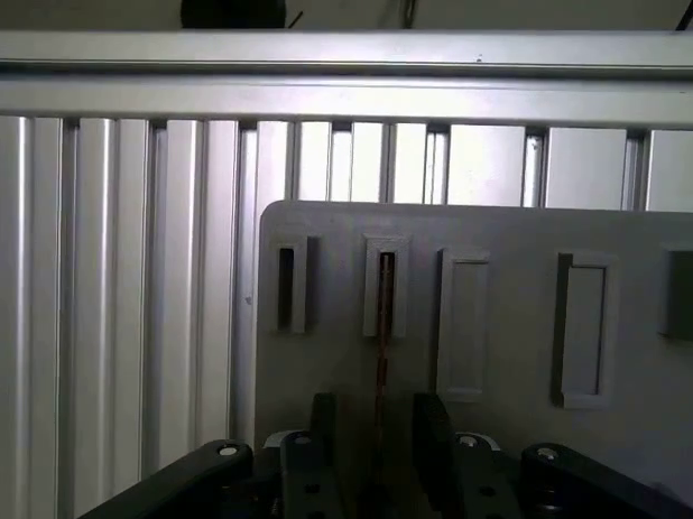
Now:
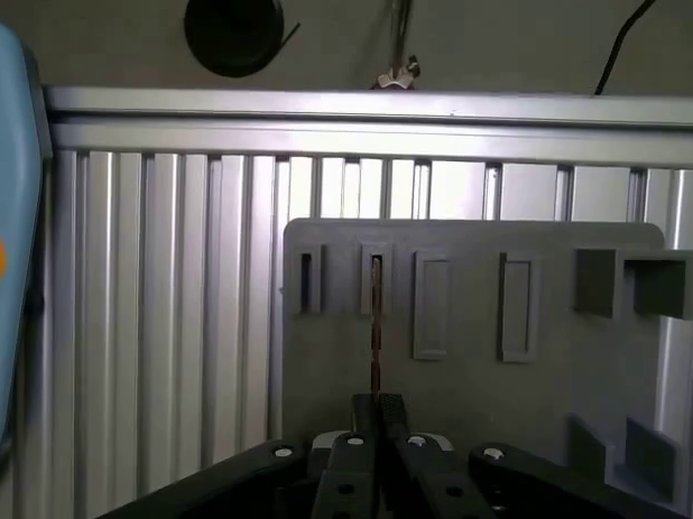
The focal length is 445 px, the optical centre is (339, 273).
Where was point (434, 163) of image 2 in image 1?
[454, 127]
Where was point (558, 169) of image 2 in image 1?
[628, 136]
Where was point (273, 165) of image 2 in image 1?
[235, 132]
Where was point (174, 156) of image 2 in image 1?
[105, 121]
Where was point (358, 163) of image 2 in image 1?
[349, 128]
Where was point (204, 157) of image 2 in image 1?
[145, 123]
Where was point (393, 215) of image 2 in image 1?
[397, 200]
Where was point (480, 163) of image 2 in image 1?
[518, 127]
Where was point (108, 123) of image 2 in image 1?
[20, 80]
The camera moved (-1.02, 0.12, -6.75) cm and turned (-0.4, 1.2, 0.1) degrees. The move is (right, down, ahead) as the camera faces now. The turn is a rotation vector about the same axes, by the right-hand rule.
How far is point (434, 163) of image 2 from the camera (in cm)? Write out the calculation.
Match in image 1: (454, 127)
Lens distortion: small
Corrected for the turn = (454, 127) rotated by (0.4, -1.2, -0.1) degrees = (444, 124)
Parallax in y = 124 - 163 = -39 px
Pixels from centre = 124 - 273 = -149 px
Depth = (focal length * move down - pixels from centre * move ahead) / parallax = (445 * 0.12 - (-149) * (-6.75)) / (-39) = (53.4 - 1005.75) / (-39) = -952.35 / (-39) = 24.4 cm
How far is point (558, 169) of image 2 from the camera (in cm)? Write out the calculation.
Match in image 1: (628, 136)
Lens distortion: small
Corrected for the turn = (628, 136) rotated by (0.4, -1.2, -0.1) degrees = (615, 134)
Parallax in x = 615 - 558 = 57 px
Pixels from centre = 615 - 339 = 276 px
Depth = (focal length * move right - pixels from centre * move ahead) / parallax = (445 * (-1.02) - 276 * (-6.75)) / 57 = (-453.9 - (-1863)) / 57 = 1409.1 / 57 = 24.7 cm
